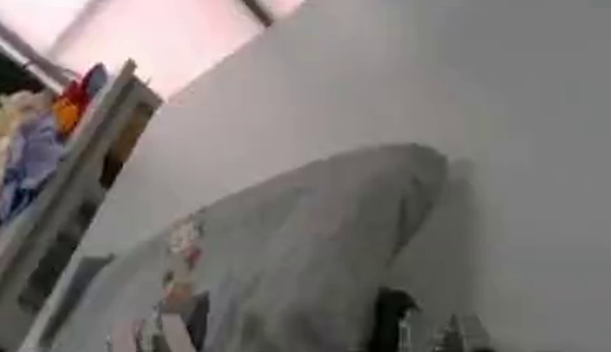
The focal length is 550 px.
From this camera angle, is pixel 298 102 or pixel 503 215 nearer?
pixel 503 215

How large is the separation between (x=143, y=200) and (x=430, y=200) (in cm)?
32.3

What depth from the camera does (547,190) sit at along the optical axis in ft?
0.660

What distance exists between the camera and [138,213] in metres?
0.478

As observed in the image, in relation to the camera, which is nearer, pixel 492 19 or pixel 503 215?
pixel 503 215

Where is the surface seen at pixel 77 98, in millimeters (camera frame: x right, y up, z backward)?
(-523, 176, -1234)

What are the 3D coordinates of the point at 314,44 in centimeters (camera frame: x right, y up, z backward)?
(0.7, 10.6, -44.8)

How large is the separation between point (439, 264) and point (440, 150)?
2.52 inches

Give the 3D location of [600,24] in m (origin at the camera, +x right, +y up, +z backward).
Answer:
(0.124, 0.064, -0.240)

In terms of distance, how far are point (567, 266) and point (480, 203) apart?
0.047 m

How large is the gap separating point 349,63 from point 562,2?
5.72 inches

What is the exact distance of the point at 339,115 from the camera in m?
0.343

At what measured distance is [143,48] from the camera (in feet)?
8.379

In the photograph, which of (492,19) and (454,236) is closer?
(454,236)

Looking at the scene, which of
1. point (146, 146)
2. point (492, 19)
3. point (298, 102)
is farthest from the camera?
point (146, 146)

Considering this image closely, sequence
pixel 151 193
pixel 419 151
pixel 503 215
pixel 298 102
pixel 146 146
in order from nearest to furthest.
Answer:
1. pixel 503 215
2. pixel 419 151
3. pixel 298 102
4. pixel 151 193
5. pixel 146 146

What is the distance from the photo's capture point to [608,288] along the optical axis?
165mm

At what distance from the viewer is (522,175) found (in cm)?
21.4

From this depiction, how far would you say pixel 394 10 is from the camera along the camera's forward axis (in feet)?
1.268

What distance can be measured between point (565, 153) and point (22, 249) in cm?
96.0

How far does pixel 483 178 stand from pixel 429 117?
62 mm

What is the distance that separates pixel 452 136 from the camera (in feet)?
0.845

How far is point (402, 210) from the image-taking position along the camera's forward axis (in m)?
0.228
